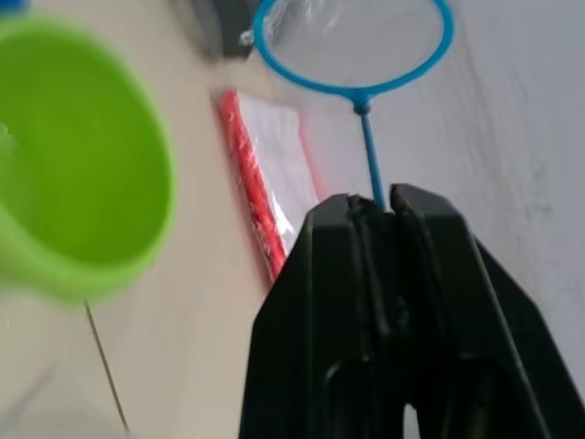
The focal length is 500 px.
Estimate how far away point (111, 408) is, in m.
0.294
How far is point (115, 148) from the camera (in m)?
0.249
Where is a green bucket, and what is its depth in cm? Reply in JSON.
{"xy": [51, 179], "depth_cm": 24.8}
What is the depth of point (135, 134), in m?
0.248
